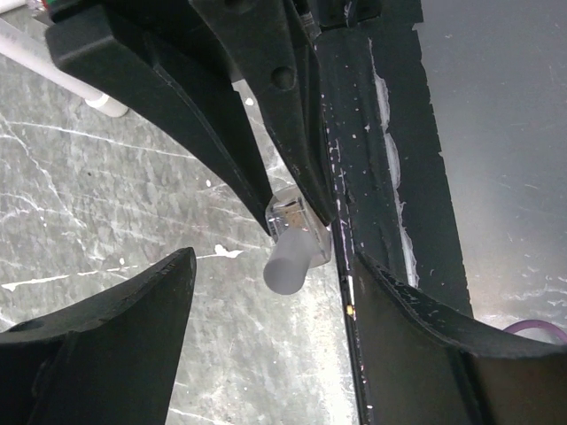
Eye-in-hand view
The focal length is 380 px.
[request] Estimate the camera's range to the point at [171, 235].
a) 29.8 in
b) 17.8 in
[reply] b
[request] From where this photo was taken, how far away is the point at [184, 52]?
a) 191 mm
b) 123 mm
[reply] b
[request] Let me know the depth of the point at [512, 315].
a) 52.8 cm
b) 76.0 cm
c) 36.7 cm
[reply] c
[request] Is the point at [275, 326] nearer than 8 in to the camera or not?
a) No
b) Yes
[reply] a
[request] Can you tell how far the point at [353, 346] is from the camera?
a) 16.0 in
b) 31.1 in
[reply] a
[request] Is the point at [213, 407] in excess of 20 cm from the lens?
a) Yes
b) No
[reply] a
